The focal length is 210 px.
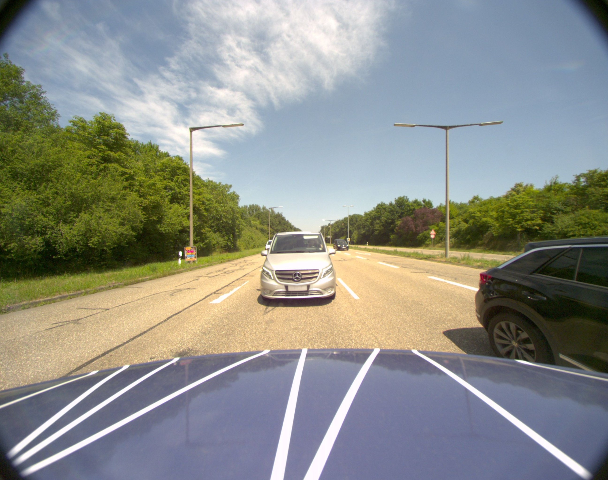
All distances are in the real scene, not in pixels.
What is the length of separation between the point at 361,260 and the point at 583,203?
80.1 feet

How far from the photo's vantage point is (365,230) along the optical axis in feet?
245

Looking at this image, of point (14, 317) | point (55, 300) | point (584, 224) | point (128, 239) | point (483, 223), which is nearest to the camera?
point (14, 317)

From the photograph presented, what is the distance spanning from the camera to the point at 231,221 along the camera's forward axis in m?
31.2

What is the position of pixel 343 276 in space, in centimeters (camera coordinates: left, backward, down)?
(-177, -981, 156)

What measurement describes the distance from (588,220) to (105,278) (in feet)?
116

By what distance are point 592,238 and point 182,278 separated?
32.1 meters

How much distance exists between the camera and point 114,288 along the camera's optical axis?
24.8 feet

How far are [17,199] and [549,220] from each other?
39941mm

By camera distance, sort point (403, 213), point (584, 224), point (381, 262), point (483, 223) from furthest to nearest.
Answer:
1. point (403, 213)
2. point (483, 223)
3. point (584, 224)
4. point (381, 262)

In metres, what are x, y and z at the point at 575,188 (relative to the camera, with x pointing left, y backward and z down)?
(-29.40, -23.21, -5.89)

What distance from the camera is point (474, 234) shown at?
31252mm

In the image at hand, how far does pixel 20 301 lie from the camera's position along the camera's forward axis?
18.4 feet

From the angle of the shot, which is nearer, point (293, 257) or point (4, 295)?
point (293, 257)

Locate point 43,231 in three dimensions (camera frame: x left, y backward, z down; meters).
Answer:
(10.99, -8.99, -0.44)

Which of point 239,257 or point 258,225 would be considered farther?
point 258,225

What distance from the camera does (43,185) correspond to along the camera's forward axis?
395 inches

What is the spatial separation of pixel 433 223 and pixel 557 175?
18.4 metres

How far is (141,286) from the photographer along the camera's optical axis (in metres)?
8.39

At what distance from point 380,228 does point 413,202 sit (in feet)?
49.6

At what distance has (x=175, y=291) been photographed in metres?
7.49

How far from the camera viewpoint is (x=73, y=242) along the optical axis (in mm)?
8945

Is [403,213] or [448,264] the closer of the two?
[448,264]
